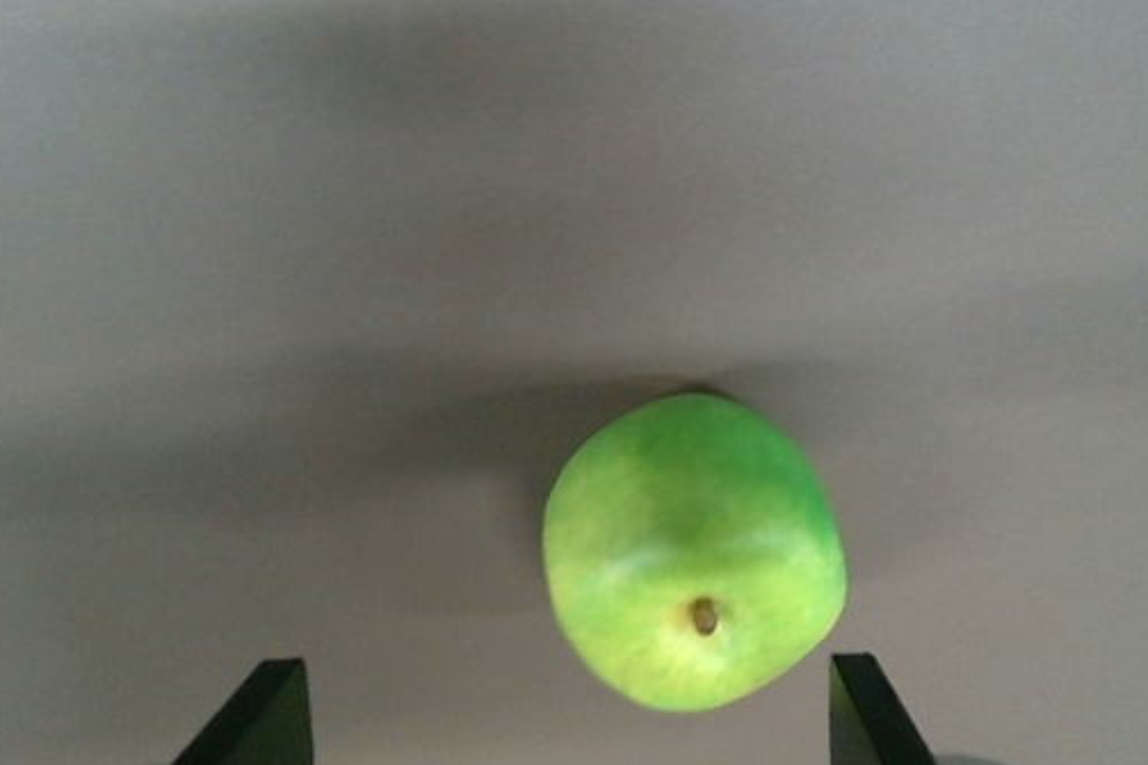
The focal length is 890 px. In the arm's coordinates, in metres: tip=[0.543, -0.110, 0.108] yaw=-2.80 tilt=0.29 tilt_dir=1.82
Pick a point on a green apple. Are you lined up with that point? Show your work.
Green apple: at (692, 542)
Spot straight below the gripper: (591, 466)
Offset right in the picture ≈ 0.025 m
Offset up in the picture ≈ -0.009 m
Picture right, in the arm's axes = (cos(yaw), sin(yaw)) = (cos(-2.80), sin(-2.80)) = (-0.942, -0.335)
Picture up, in the arm's axes = (-sin(yaw), cos(yaw)) = (0.335, -0.942)
Move = offset right × picture right + offset up × picture up = 0.025 × (-0.942, -0.335) + (-0.009) × (0.335, -0.942) = (-0.027, 0.000) m
Target = tip + move = (0.543, -0.110) + (-0.027, 0.000) = (0.516, -0.110) m
Length of the move = √((-0.027)² + 0.000²) = 0.027 m
Lined up (within 0.02 m)? 0.027 ≥ 0.02, so no
